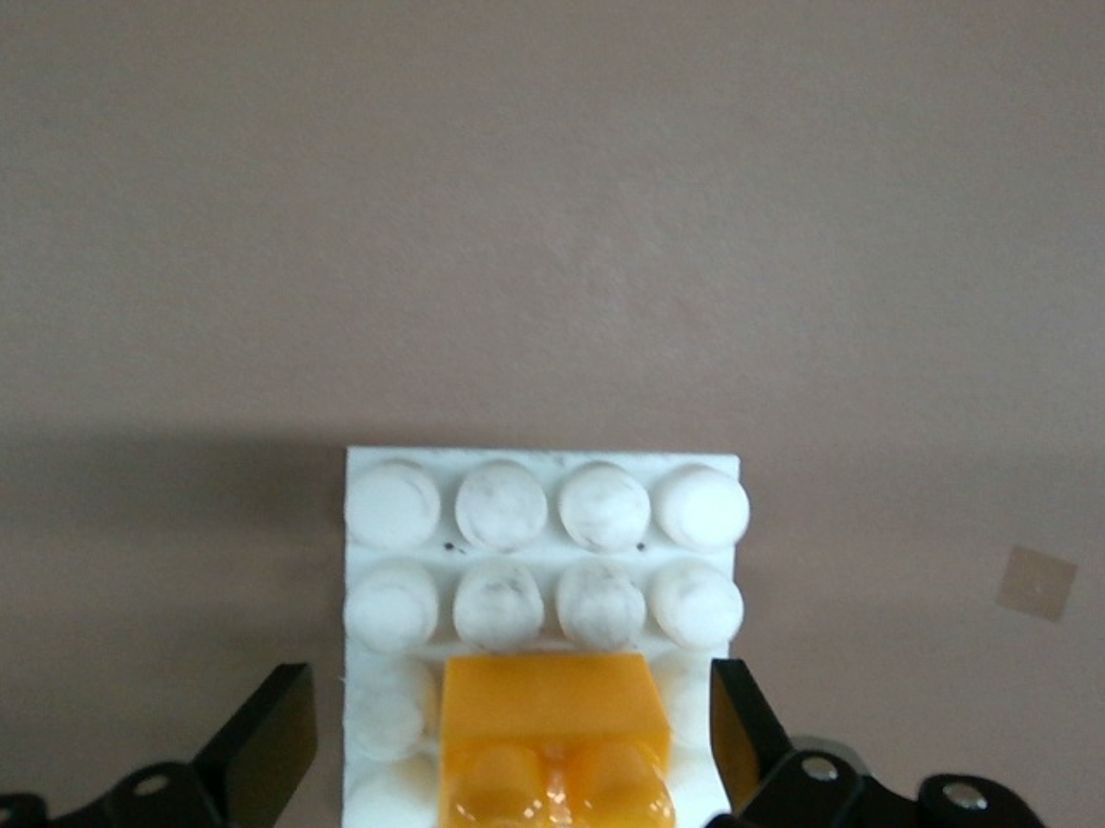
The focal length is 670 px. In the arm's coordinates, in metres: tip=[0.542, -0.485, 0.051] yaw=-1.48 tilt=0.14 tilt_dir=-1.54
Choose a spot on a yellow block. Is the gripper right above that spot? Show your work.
Yellow block: pixel (558, 746)
Spot straight below the gripper: (506, 615)
Error right in the image ≈ 0.011 m
Error up in the image ≈ -0.023 m
Image right, in the arm's axes = (cos(yaw), sin(yaw)) = (cos(-1.48), sin(-1.48)) = (0.091, -0.996)
Image up, in the arm's axes = (-sin(yaw), cos(yaw)) = (0.996, 0.091)
Move = error right × image right + error up × image up = 0.011 × (0.091, -0.996) + (-0.023) × (0.996, 0.091) = (-0.022, -0.013) m
New position = tip + move = (0.542, -0.485) + (-0.022, -0.013) = (0.520, -0.498) m
Distance to move = √((-0.022)² + (-0.013)²) = 0.026 m
Lined up (within 0.02 m)? 0.026 ≥ 0.02, so no
